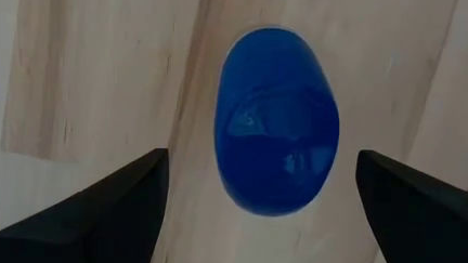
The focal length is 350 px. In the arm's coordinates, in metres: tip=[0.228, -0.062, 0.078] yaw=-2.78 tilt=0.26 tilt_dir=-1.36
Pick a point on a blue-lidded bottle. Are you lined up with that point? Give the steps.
Blue-lidded bottle: at (276, 112)
Going straight down, the gripper lands at: (249, 128)
Gap right in the image ≈ 0.002 m
Gap up in the image ≈ 0.017 m
Image right, in the arm's axes = (cos(yaw), sin(yaw)) = (cos(-2.78), sin(-2.78)) = (-0.935, -0.354)
Image up, in the arm's axes = (-sin(yaw), cos(yaw)) = (0.354, -0.935)
Move = gap right × image right + gap up × image up = 0.002 × (-0.935, -0.354) + 0.017 × (0.354, -0.935) = (0.004, -0.017) m
New position = tip + move = (0.228, -0.062) + (0.004, -0.017) = (0.232, -0.079) m
Distance to move = √(0.004² + (-0.017)²) = 0.017 m
Lined up (within 0.02 m)? 0.017 < 0.02, so yes
